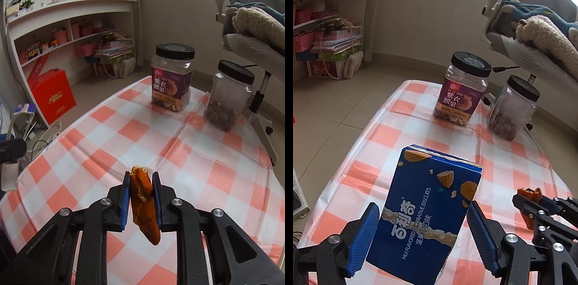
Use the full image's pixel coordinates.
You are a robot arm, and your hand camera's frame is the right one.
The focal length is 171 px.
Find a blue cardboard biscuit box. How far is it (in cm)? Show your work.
Position in the image: (426, 217)
Opposite edges: (384, 203), (460, 229)
Span in pixels = √((460 - 384)² + (229 - 203)²) = 80 px
Real span ≈ 5.2 cm
Distance from the camera = focal length × real span / span in pixels = 171 × 5.2 / 80 = 11.1 cm
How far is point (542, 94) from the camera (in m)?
1.034
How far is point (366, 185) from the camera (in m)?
0.280
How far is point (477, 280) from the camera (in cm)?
21.4
